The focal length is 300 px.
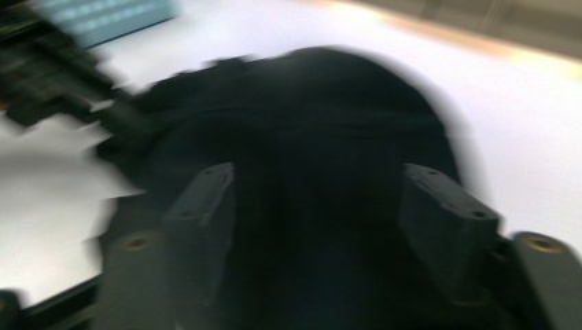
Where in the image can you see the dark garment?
[302,112]

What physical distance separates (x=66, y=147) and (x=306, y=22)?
0.31 m

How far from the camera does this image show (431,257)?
0.262 ft

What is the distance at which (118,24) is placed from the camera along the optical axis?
0.35 meters

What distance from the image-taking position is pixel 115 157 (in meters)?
0.20

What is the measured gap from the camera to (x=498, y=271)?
6.4cm

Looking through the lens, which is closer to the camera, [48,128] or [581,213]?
[581,213]

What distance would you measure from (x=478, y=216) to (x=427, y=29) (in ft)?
1.47

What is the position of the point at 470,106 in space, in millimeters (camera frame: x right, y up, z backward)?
(165, 54, -271)

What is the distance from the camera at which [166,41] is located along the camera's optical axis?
35.5 cm

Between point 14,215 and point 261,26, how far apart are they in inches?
12.59

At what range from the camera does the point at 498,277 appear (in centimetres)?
6.3

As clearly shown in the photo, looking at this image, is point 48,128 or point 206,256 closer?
point 206,256

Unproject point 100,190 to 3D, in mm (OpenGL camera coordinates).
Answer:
(-130, -17, -204)

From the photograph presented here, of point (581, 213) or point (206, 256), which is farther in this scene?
point (581, 213)

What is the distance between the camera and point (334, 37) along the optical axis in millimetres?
365

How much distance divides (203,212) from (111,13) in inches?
14.70

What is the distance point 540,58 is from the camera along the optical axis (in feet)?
1.24
